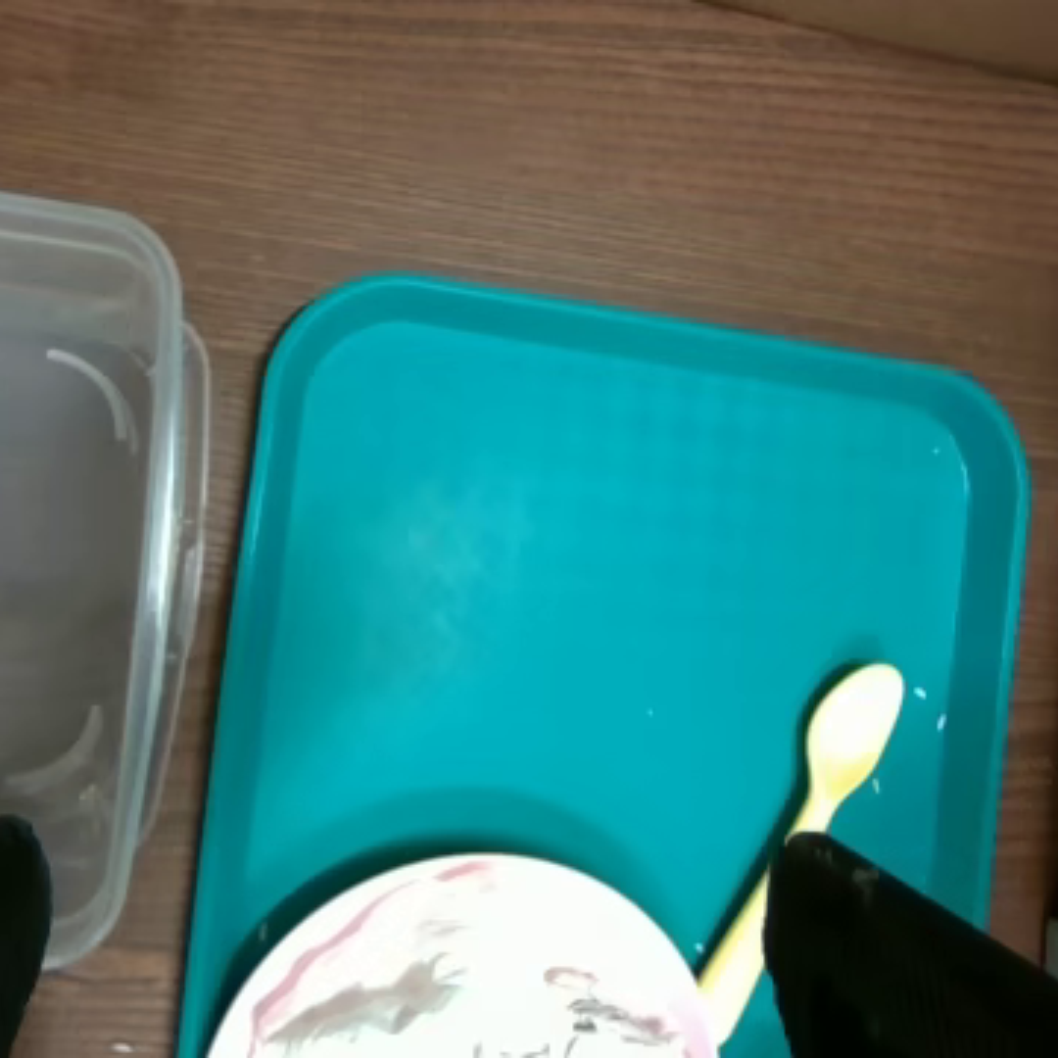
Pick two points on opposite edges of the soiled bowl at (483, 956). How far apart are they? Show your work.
True size ≈ 14.7 cm
Edges: (265, 956), (680, 956)
Size in pixels = 680 - 265 = 415 px
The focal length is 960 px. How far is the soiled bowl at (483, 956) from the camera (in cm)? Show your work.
Distance = focal length × true size / size in pixels = 960 × 14.7 / 415 = 34.0 cm
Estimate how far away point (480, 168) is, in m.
0.36
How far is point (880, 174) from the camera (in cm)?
38.7
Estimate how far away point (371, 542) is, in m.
0.34
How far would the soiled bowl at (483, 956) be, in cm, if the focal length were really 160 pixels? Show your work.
Distance = focal length × true size / size in pixels = 160 × 14.7 / 415 = 5.7 cm
